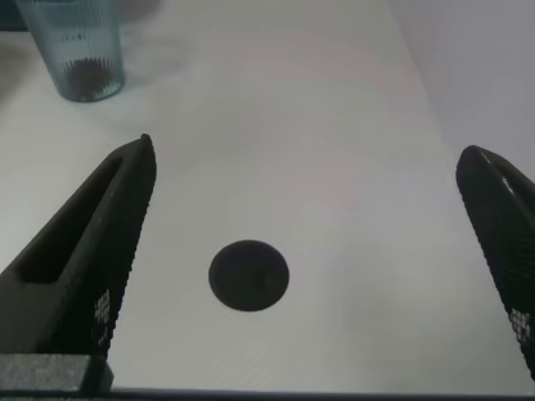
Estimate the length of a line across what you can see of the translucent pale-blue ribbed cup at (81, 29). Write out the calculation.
True span: about 7.4 cm
Edges: (36, 44), (115, 19)
Span in pixels = sqrt((115 - 36)^2 + (44 - 19)^2) = 83 px
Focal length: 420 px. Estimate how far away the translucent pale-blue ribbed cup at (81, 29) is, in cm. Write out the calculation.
Distance from the camera = focal length * true span / span in pixels = 420 * 7.4 / 83 = 37.4 cm
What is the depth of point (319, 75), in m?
0.50
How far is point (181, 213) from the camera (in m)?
0.34
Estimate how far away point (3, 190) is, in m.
0.34
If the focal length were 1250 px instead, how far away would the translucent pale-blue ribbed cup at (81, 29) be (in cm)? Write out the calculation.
Distance from the camera = focal length * true span / span in pixels = 1250 * 7.4 / 83 = 111.4 cm
